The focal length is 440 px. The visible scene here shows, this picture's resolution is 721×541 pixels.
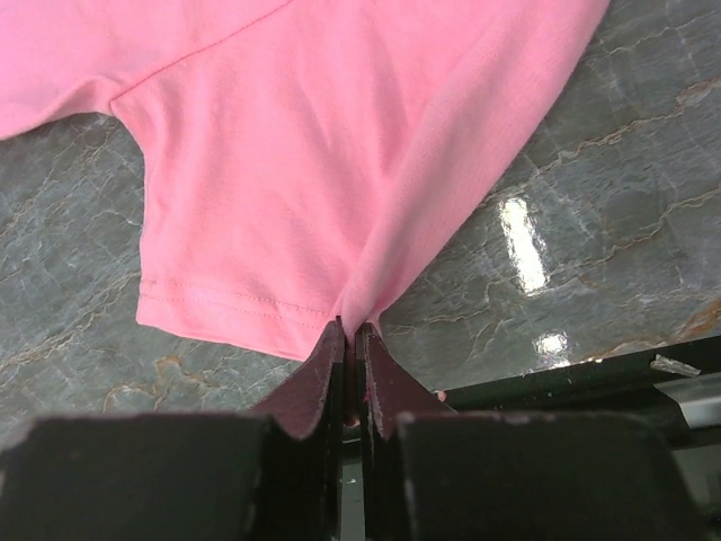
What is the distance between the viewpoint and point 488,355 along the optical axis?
0.174 metres

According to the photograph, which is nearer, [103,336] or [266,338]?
[266,338]

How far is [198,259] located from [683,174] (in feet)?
0.622

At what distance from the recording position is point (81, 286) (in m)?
0.211

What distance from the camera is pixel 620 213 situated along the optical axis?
15.8 centimetres

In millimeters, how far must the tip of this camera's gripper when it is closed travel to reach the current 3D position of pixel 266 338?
56

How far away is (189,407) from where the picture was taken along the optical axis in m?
0.206

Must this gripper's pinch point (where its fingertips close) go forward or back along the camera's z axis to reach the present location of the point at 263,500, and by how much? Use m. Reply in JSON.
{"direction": "back", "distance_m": 0.106}

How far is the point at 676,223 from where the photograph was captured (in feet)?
0.508

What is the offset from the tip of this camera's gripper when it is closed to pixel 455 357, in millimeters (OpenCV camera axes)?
(41, 14, 28)

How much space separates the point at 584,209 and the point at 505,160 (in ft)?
0.112

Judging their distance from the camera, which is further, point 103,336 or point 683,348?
point 103,336

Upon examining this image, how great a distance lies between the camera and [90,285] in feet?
0.687

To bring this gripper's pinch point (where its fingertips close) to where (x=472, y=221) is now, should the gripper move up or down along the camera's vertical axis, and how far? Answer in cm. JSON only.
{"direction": "up", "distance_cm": 4.0}

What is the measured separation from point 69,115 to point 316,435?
0.207 metres

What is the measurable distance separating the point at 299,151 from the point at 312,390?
0.375 ft

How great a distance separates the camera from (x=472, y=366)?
176 millimetres

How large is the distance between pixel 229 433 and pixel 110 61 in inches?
8.18

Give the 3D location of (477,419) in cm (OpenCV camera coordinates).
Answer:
(0.9, 1.2, 3.4)

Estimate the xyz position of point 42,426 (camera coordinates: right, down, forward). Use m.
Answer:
(-0.025, 0.012, 0.034)

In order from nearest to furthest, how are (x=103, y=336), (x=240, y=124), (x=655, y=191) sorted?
(x=655, y=191) → (x=240, y=124) → (x=103, y=336)

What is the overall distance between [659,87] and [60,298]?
270mm

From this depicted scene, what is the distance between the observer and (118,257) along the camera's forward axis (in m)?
0.204

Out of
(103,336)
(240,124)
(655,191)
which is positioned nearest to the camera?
(655,191)

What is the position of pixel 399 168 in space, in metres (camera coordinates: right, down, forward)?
(0.015, -0.037, 0.157)

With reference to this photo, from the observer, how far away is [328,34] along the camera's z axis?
16.9cm

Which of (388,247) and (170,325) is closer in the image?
(388,247)
